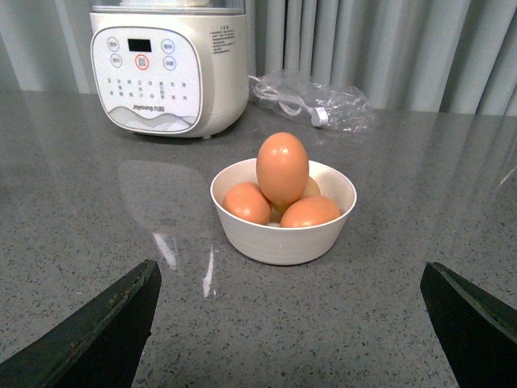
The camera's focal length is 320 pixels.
fingertips → the bowl located at (270, 244) (centimetres) = 13.0
left/right shift for the egg located at (245, 201) (centimetres; positive means left) = +2.0
axial distance tip to the egg located at (245, 201) (centimetres) = 14.9
